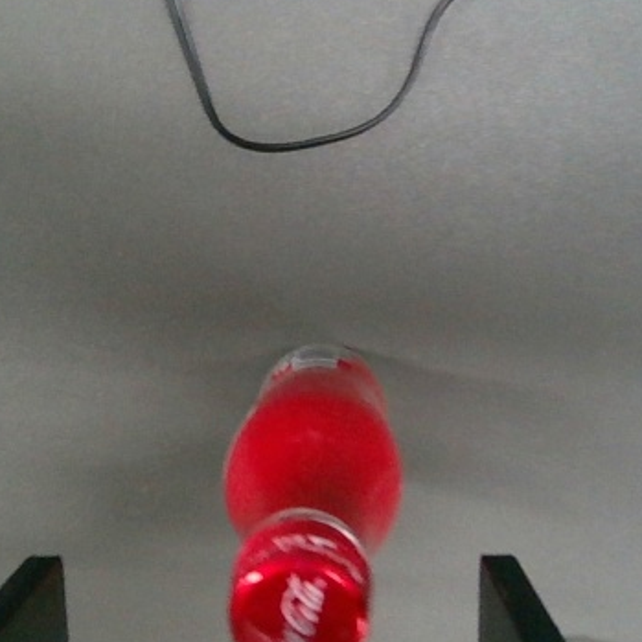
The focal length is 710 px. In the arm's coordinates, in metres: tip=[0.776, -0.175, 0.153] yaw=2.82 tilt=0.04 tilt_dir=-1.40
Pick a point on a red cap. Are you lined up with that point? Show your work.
Red cap: at (300, 619)
Where the gripper would land: (263, 570)
Offset right in the picture ~ 0.010 m
Offset up in the picture ~ 0.009 m, ignoring height (the point only appears below the landing spot because of the viewpoint)
Picture right, in the arm's axes = (cos(yaw), sin(yaw)) = (cos(2.82), sin(2.82)) = (-0.949, 0.316)
Picture up, in the arm's axes = (-sin(yaw), cos(yaw)) = (-0.316, -0.949)
Move = offset right * picture right + offset up * picture up = 0.010 * (-0.949, 0.316) + 0.009 * (-0.316, -0.949) = (-0.012, -0.005) m
Goal = tip + move = (0.776, -0.175) + (-0.012, -0.005) = (0.764, -0.180) m
Distance to move = sqrt((-0.012)**2 + (-0.005)**2) = 0.013 m
Lined up (within 0.02 m)? 0.013 < 0.02, so yes
